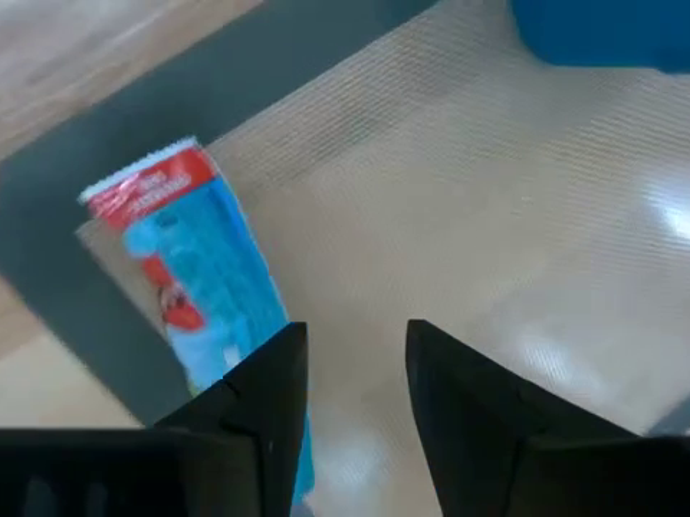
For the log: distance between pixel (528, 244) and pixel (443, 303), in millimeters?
46
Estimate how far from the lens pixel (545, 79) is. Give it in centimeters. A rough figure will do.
18
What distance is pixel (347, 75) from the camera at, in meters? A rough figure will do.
0.15
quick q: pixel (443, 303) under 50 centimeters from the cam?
Yes.
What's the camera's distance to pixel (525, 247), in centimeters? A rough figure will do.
20
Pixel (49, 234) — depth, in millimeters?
131
